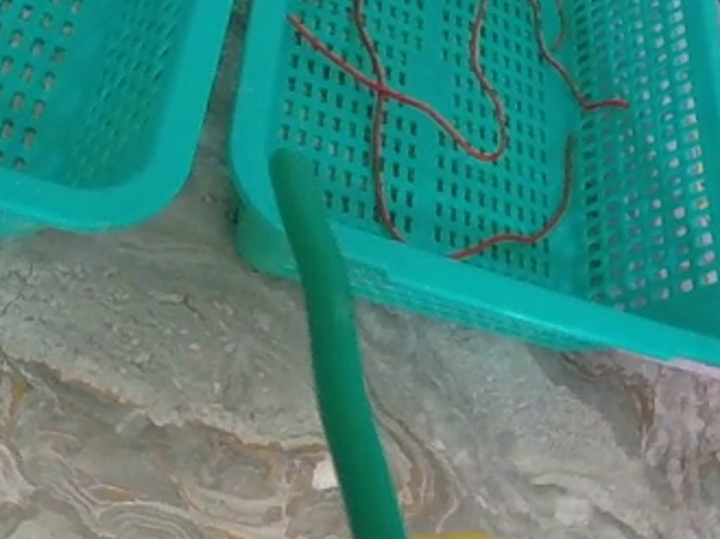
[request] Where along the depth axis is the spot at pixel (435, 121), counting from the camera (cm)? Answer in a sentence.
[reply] The spot at pixel (435, 121) is at a depth of 45.2 cm.
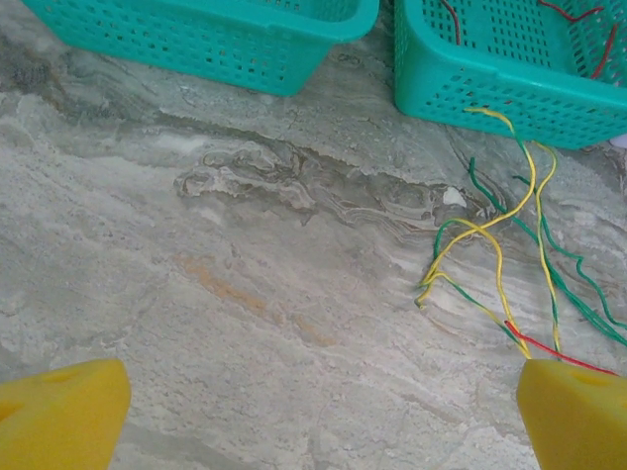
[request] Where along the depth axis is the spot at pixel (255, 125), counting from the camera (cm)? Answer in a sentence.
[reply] The spot at pixel (255, 125) is at a depth of 31.6 cm.
